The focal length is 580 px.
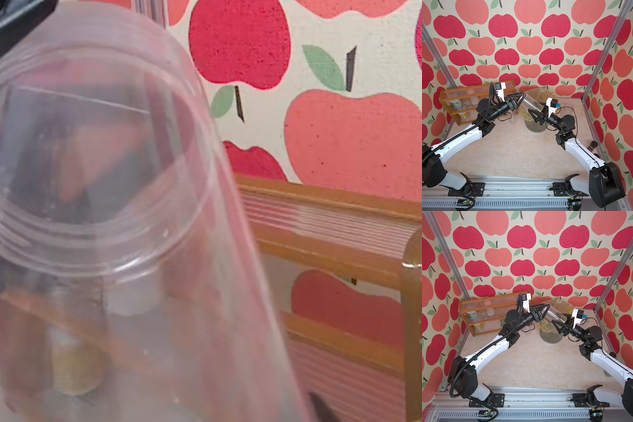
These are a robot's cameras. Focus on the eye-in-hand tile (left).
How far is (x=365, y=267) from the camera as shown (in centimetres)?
36.8

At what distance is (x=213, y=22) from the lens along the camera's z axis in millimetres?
790

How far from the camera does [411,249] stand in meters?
0.36

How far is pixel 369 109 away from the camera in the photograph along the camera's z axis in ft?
2.13

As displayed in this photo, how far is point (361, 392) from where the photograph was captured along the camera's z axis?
0.51 metres

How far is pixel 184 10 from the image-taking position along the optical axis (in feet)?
2.72

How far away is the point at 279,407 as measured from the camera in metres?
0.08
